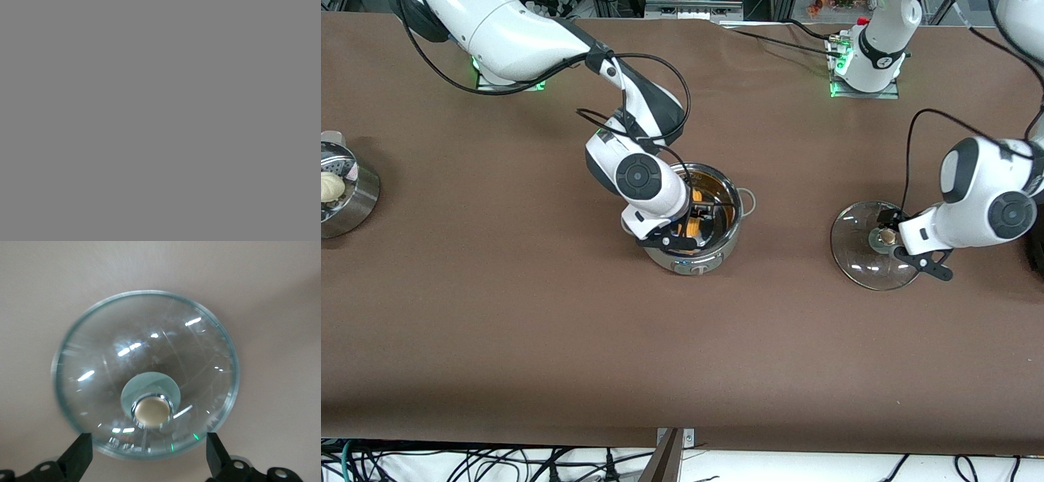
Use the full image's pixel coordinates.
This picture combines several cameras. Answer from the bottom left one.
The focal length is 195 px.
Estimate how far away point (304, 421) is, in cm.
30.9
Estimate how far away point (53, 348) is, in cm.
23.2
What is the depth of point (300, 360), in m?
0.272
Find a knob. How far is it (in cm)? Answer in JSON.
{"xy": [152, 411], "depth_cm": 21.8}
